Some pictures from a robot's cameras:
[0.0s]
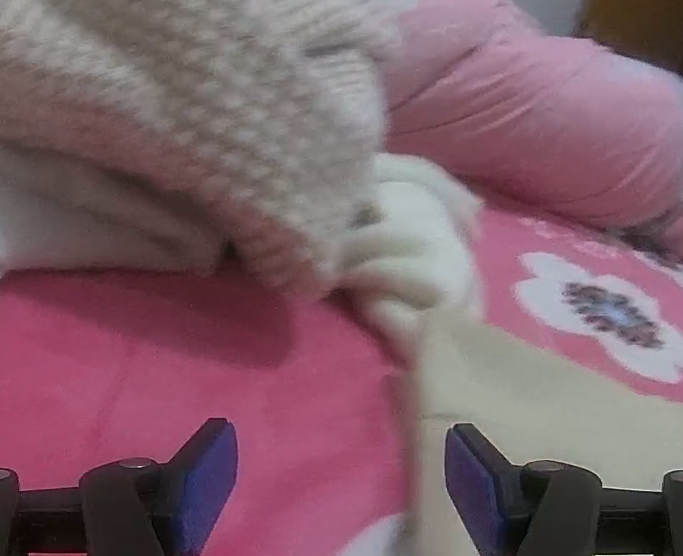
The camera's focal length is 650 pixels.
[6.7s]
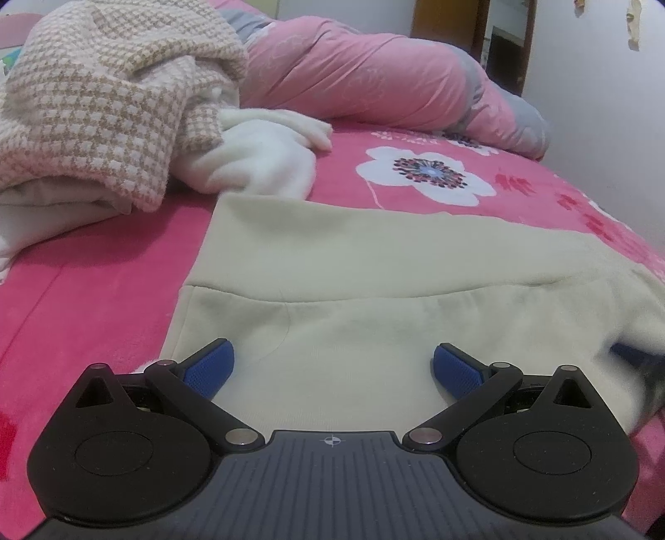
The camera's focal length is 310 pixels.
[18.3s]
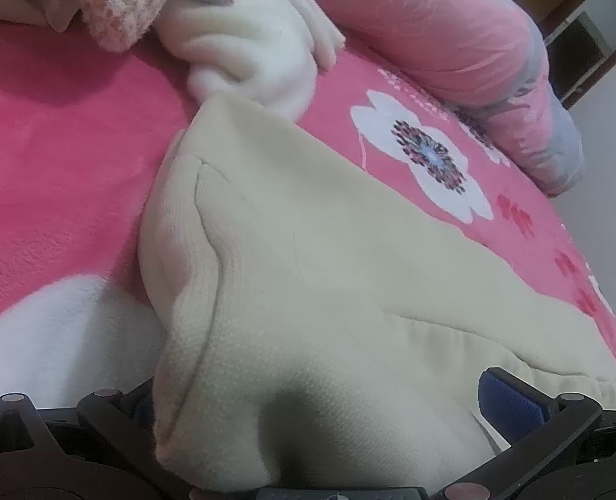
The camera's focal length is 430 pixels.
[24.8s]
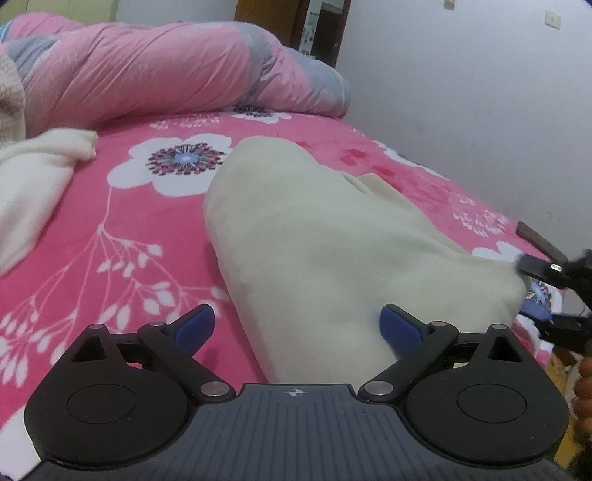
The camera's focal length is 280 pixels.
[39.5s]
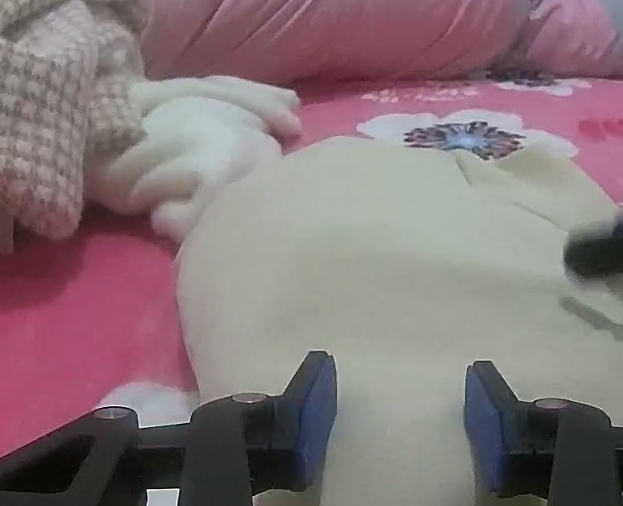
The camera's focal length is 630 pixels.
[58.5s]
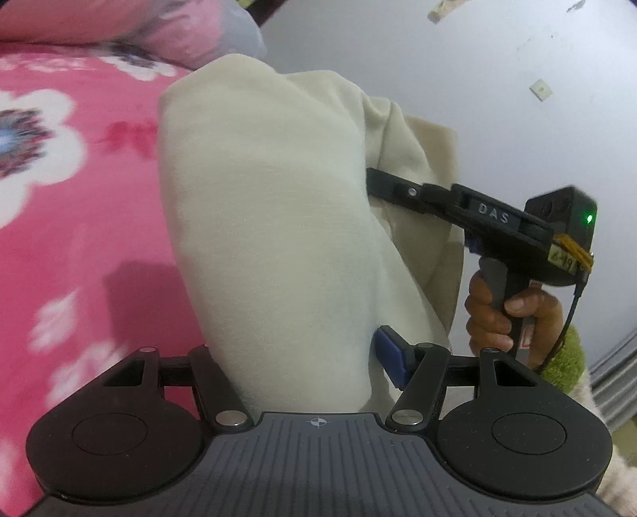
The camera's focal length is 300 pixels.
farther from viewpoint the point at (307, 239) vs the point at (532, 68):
The point at (532, 68)
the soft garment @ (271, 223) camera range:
4.0 in
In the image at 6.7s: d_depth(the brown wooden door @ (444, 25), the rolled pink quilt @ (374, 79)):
46.2 in
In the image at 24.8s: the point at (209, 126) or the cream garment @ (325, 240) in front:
The cream garment @ (325, 240)
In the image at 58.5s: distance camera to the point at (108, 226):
8.9 in
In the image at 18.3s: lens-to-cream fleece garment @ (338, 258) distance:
7.9 in
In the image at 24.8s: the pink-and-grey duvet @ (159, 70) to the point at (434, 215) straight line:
23.7 in
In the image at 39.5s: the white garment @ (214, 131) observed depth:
17.0 in
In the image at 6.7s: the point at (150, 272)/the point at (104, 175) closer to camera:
The point at (104, 175)
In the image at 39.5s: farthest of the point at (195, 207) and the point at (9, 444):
The point at (195, 207)
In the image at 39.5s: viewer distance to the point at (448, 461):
5.3 in
